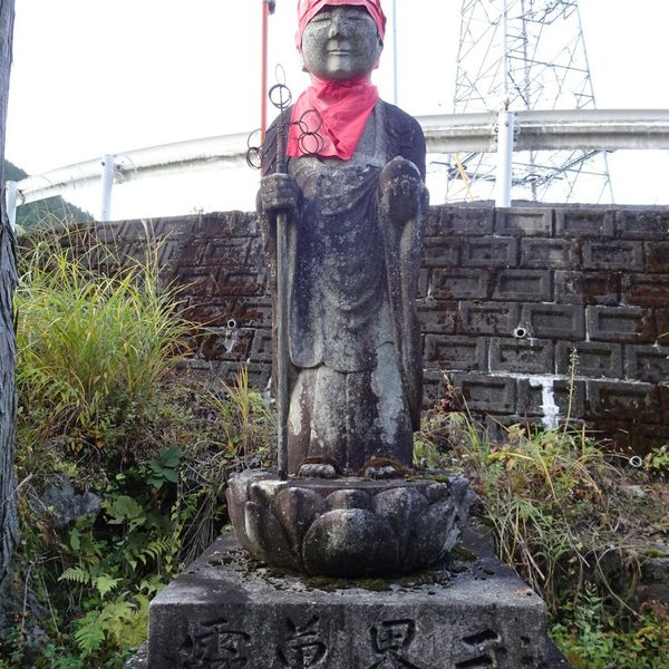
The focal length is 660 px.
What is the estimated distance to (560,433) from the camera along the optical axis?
5055 millimetres

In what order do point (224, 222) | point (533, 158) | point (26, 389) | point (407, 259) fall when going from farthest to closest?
point (533, 158) → point (224, 222) → point (26, 389) → point (407, 259)

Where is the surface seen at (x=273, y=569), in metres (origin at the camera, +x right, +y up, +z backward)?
(-0.22, -0.84, -2.37)

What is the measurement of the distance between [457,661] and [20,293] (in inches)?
166

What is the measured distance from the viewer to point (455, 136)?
6.65 m

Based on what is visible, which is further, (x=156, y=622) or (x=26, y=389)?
(x=26, y=389)

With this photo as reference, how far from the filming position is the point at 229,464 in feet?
14.2

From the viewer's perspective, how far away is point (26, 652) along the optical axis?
3104 mm

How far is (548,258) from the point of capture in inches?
224

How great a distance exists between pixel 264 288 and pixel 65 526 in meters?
2.90

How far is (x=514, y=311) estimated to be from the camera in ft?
18.2

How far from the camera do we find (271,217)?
288 cm

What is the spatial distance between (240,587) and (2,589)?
1719mm

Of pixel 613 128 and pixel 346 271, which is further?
pixel 613 128

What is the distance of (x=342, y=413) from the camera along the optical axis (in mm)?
2809

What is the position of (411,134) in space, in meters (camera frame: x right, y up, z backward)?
(0.37, 0.95, -3.12)

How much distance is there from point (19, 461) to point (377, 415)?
2.22 m

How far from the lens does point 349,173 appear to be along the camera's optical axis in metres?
3.00

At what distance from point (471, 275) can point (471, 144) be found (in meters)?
1.73

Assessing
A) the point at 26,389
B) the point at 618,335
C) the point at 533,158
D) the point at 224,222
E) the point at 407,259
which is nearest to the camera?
the point at 407,259

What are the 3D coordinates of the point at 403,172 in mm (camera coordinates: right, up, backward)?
(298, 705, -2861)

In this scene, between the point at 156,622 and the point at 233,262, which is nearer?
the point at 156,622

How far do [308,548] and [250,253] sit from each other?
14.5ft
